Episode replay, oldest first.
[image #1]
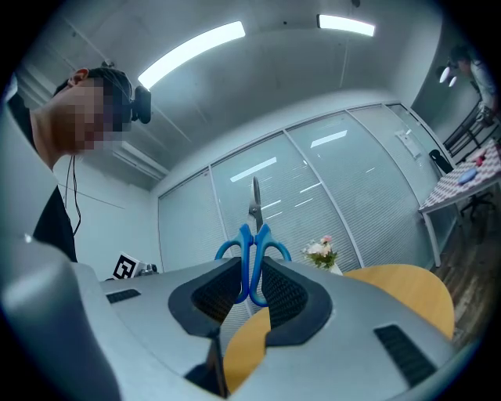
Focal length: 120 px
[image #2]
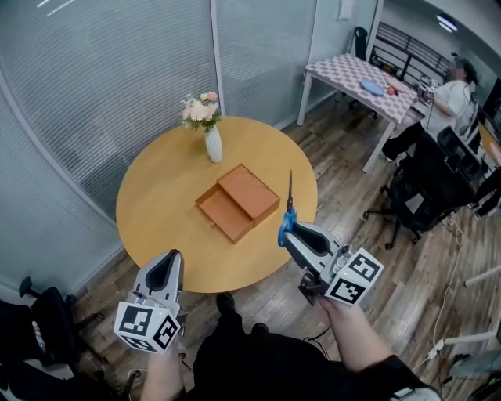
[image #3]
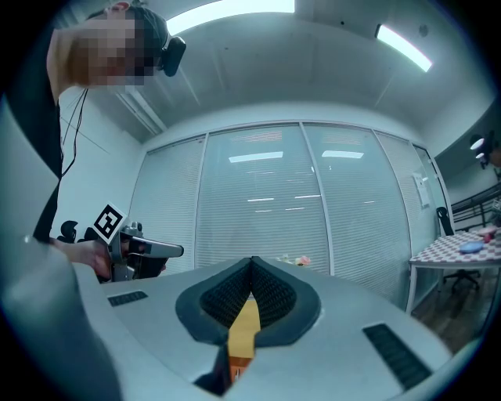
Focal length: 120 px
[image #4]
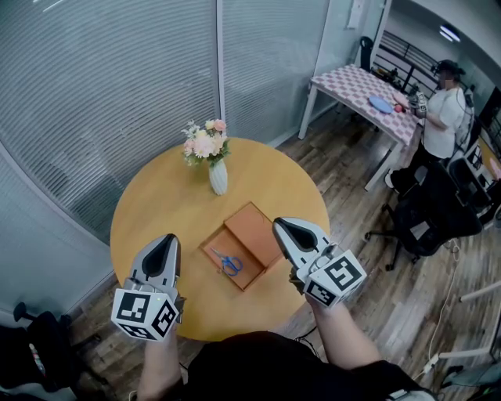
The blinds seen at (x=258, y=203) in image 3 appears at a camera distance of 0.95 metres.
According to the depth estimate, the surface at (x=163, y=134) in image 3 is 1.42 metres from the camera.
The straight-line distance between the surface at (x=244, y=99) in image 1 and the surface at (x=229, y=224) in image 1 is 2.20 metres.
